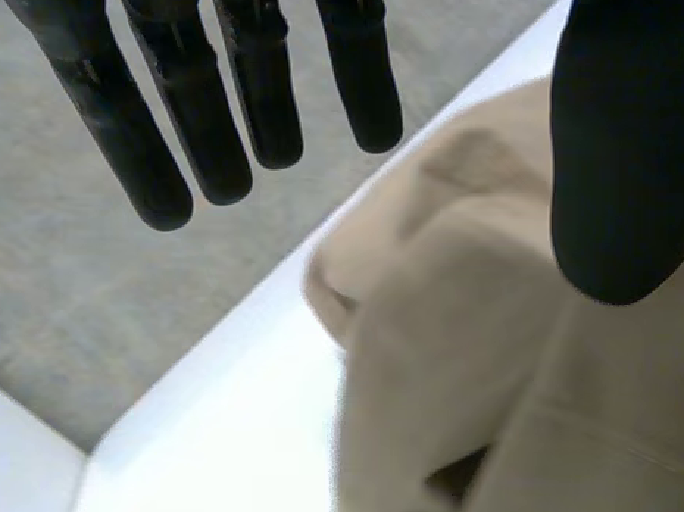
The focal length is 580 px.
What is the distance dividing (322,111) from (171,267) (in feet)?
0.826

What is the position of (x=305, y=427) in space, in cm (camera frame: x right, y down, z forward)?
(-2.2, 10.3, 34.5)

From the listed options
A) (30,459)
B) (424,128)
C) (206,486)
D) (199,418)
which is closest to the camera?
(206,486)

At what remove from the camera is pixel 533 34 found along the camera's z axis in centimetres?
68.2

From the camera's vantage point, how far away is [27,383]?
645 millimetres

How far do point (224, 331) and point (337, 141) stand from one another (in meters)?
0.257

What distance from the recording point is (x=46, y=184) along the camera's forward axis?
61.5 cm

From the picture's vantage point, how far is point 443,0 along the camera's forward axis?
0.693 metres

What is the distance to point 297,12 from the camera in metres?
0.651

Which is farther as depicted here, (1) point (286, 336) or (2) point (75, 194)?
(2) point (75, 194)

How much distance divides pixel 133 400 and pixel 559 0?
2.355 feet

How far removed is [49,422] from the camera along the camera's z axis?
2.158ft

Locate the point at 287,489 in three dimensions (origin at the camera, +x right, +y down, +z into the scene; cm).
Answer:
(-2.9, 12.6, 30.8)

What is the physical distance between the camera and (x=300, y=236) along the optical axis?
0.698 m

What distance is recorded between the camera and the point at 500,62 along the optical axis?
0.690m

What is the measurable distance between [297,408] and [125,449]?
11.04 inches

